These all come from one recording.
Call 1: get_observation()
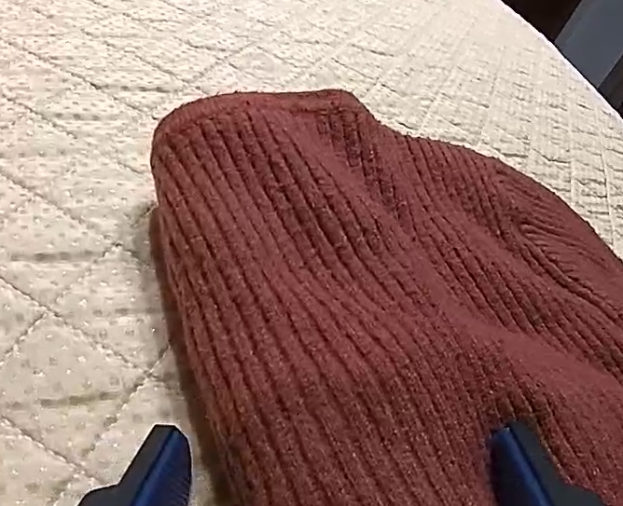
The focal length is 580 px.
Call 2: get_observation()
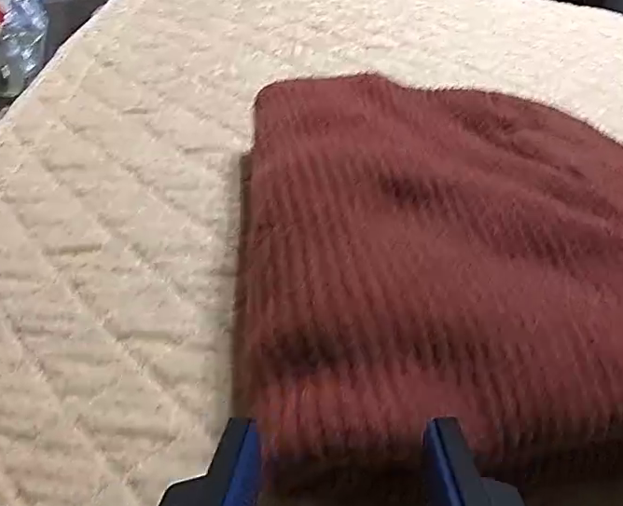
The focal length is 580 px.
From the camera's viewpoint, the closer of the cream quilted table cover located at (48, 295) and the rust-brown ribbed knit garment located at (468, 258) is the rust-brown ribbed knit garment.
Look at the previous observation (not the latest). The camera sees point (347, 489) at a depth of 9.7 cm.
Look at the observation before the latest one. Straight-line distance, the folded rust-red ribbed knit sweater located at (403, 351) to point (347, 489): 3.1 cm.
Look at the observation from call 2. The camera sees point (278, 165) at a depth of 20.6 cm.
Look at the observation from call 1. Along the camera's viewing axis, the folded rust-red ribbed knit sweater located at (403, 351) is 11.5 cm out.
